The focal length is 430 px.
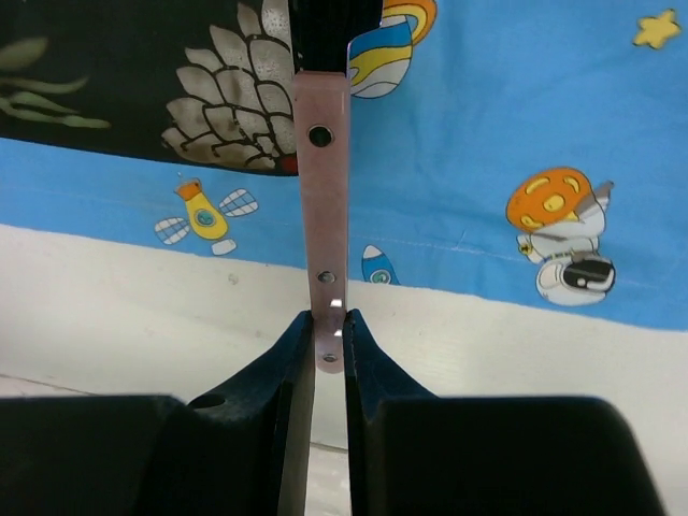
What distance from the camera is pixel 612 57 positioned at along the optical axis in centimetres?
14.8

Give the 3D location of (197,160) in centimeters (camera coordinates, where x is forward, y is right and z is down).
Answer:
(18.2, -6.4, -4.3)

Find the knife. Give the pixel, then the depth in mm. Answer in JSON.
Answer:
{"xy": [324, 161], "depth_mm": 96}

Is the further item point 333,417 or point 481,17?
point 333,417

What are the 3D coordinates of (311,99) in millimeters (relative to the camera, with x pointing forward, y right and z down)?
(86, -7, -33)

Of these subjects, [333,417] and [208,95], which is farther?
[333,417]

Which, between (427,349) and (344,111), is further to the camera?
(427,349)

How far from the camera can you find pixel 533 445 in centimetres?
3.1

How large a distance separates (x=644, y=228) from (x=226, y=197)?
0.199 m

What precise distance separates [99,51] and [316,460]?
32.5 cm

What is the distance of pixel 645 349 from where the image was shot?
0.234 meters

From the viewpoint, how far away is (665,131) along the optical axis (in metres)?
0.161

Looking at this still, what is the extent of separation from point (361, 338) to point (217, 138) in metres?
0.117

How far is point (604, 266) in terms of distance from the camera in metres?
0.204

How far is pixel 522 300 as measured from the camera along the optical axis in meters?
0.227

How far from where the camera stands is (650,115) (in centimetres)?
15.8

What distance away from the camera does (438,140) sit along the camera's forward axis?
0.576ft

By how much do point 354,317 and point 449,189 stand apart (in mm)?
90
